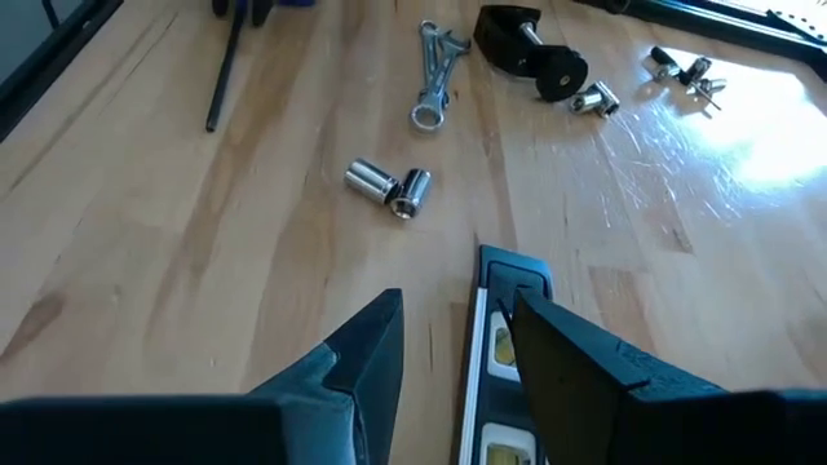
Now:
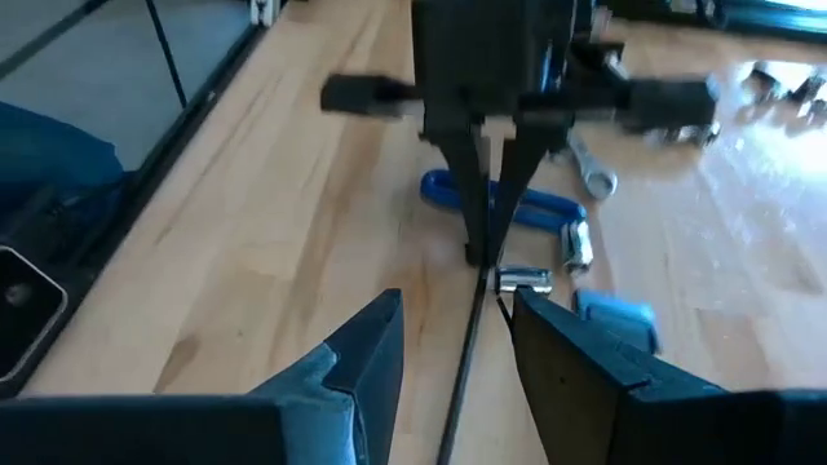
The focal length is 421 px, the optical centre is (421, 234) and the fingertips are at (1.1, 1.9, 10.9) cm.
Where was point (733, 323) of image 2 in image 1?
[618, 279]
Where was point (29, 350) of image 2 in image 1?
out of view
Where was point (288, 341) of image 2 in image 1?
[176, 298]
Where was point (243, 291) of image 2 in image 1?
[122, 244]
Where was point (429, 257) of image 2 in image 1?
[337, 210]
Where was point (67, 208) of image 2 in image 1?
out of view
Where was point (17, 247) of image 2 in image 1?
out of view
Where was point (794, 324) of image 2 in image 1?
[669, 280]
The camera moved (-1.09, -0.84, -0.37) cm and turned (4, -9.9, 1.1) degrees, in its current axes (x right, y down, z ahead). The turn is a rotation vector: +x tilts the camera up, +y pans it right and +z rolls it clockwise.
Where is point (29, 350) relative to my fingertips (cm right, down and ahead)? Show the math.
Same point in image 1: out of view, so can't triangulate
Estimated depth ~ 17.4 cm
Right of the camera ~ -16.4 cm
Down from the camera ~ 4.9 cm
Offset = (right, down, depth) - fingertips = (-16.4, 4.9, 17.4) - (1.1, 1.9, 10.9) = (-17.5, 3.0, 6.5) cm
Is that point where the fingertips would close? no
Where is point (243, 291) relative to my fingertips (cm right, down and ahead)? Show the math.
Same point in image 1: (122, 244)
Lens distortion: small, but the parallax is too slight for a reliable depth
Estimated depth ~ 21.3 cm
Right of the camera = (x - centre x) * depth / focal length = (243 - 421) * 21.3 / 421 = -9.0 cm
Down from the camera = (y - centre y) * depth / focal length = (291 - 234) * 21.3 / 421 = 2.9 cm
Offset = (right, down, depth) - fingertips = (-9.0, 2.9, 21.3) - (1.1, 1.9, 10.9) = (-10.1, 1.0, 10.4) cm
Is that point where the fingertips would close? no
